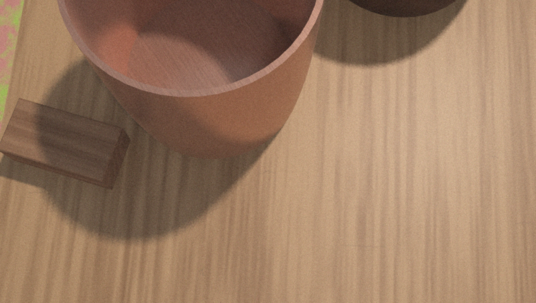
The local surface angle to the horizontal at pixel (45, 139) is 0 degrees.
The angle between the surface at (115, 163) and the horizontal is 90 degrees.
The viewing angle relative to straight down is 15 degrees.
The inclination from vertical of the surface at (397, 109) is 90 degrees.
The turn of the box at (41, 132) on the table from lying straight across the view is 17 degrees.
